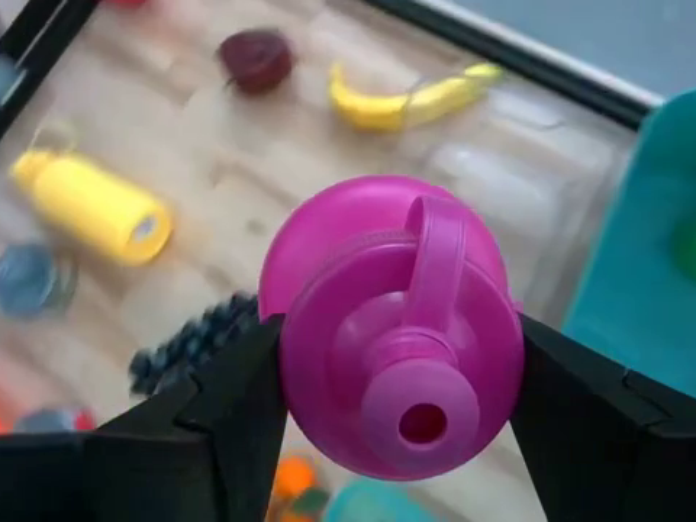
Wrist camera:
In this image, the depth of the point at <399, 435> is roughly 81 mm.
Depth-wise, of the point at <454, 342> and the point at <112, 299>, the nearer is the point at <454, 342>.
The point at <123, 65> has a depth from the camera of 589 mm.
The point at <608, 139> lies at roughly 444 mm from the camera.
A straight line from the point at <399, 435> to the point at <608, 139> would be 460 mm long.
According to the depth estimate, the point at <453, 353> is 86 mm from the camera.
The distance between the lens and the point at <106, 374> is 514 mm.
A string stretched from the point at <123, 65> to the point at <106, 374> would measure 373 mm.
